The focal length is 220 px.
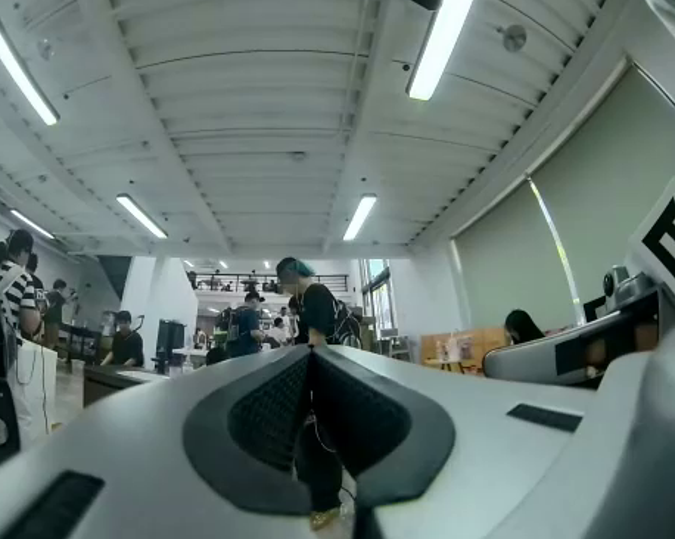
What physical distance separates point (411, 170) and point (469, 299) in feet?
7.774

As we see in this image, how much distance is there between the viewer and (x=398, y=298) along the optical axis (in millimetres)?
5173

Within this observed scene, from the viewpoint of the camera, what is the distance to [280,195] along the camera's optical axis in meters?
2.804

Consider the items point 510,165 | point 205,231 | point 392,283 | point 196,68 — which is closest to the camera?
point 196,68

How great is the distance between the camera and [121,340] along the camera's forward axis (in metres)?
1.821

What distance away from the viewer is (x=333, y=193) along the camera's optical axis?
288.4 centimetres

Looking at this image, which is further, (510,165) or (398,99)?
(510,165)

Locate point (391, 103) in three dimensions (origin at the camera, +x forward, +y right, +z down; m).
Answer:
(1.651, 0.521, -1.447)

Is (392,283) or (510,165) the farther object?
(392,283)

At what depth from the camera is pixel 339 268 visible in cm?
481.3

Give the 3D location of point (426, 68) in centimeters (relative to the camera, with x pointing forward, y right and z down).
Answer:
(104.5, 61.2, -123.7)

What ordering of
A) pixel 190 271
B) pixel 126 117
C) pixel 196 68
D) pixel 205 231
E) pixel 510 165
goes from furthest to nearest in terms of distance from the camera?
pixel 190 271, pixel 205 231, pixel 510 165, pixel 126 117, pixel 196 68

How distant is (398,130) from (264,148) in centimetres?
138.6

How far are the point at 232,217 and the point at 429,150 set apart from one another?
2934mm

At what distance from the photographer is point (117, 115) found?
3.889 feet

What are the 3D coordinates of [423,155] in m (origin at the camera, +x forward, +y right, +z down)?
(2.312, 1.026, -1.282)

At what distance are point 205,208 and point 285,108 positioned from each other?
193.2cm

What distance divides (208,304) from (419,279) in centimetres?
442.7

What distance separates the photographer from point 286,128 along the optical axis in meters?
1.804

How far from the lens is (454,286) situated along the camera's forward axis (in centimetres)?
361.0

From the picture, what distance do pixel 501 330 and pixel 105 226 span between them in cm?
663.6

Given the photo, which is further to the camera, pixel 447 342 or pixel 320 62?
pixel 447 342

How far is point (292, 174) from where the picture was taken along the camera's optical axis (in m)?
2.436
